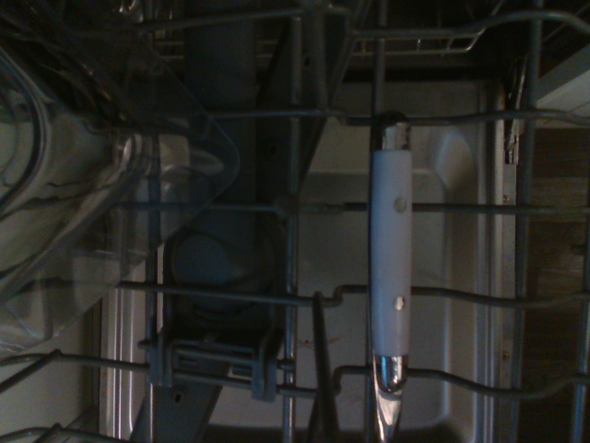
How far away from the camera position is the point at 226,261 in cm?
20.2

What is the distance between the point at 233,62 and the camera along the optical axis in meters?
0.195

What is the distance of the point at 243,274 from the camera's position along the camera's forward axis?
0.669 ft

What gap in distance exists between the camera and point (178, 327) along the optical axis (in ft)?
0.706

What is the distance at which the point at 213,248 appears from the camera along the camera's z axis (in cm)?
20.2

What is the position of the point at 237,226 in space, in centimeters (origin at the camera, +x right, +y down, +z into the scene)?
(-2.1, 0.4, 20.3)

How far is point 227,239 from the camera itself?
0.665 ft

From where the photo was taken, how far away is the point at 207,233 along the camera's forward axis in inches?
7.99

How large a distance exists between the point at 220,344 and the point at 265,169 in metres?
0.067

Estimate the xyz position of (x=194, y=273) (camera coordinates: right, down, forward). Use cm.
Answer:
(-3.7, 2.1, 20.4)

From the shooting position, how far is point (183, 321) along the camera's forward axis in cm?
21.7

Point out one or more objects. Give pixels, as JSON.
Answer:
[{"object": "clear plastic container", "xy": [102, 185]}]
